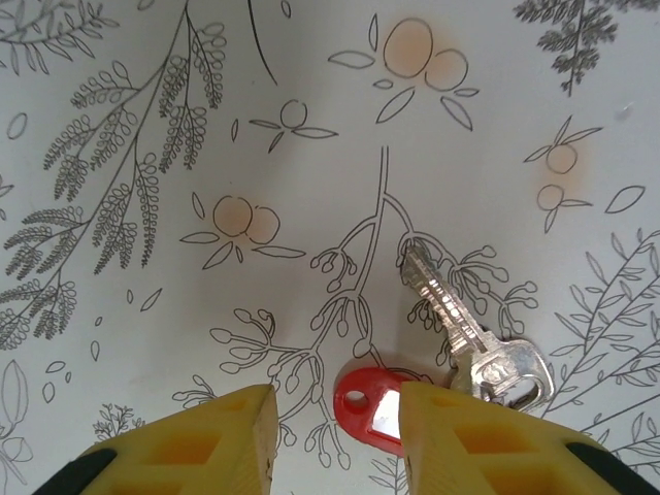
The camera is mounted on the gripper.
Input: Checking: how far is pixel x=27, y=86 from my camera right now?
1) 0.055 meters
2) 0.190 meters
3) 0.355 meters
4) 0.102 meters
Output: 4
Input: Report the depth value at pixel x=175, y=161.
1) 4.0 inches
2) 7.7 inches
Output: 1
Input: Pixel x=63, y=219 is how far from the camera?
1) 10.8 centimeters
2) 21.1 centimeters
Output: 1
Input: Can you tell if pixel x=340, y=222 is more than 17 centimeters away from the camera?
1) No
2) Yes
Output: 1
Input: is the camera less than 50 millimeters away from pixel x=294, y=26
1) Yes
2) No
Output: 2
